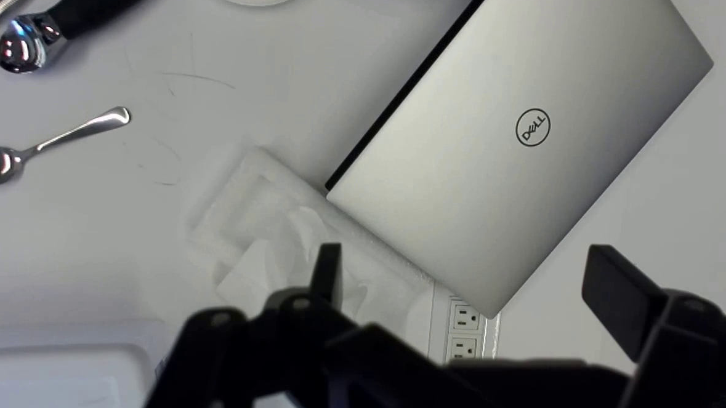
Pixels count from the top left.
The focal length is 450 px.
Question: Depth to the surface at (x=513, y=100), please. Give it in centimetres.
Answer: Maybe 41.7 centimetres.

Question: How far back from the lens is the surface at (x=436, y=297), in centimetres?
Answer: Roughly 48.0 centimetres.

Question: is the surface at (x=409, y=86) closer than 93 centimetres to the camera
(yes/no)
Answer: yes

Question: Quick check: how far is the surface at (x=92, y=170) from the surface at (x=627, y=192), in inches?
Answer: Roughly 21.6 inches.

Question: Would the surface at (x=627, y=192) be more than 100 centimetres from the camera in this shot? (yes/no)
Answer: no

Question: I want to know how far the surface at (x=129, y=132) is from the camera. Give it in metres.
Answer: Approximately 0.453 metres.

